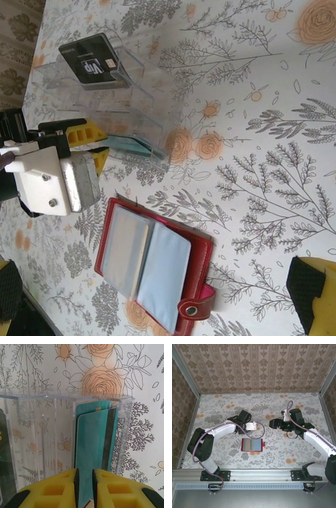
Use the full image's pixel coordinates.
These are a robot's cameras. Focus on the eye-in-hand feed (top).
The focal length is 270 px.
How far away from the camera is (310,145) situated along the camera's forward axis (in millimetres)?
221

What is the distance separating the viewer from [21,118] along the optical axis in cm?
22.1

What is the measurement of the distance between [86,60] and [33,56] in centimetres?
53.2

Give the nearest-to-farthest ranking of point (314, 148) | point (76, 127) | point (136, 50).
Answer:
1. point (314, 148)
2. point (76, 127)
3. point (136, 50)

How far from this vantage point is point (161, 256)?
0.946 feet

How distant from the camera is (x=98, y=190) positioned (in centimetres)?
20.8

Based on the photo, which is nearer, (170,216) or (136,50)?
(170,216)

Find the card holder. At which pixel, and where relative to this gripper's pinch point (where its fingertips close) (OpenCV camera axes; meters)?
(154,263), offset (-0.011, 0.067, 0.201)

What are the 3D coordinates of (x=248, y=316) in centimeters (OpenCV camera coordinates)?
(6.8, 12.5, 23.2)

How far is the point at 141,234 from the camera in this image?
12.08 inches

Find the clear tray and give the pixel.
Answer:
(101, 98)

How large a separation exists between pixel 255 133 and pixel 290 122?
0.030m

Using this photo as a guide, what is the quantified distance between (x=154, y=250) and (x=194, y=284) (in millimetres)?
58

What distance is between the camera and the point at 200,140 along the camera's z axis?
0.289 meters

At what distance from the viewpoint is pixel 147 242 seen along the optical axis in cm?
30.3

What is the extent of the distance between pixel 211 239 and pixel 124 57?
0.192 metres

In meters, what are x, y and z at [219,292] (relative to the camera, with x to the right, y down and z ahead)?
(0.047, 0.114, 0.252)

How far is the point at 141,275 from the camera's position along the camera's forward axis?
30.5 cm

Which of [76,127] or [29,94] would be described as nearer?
[76,127]
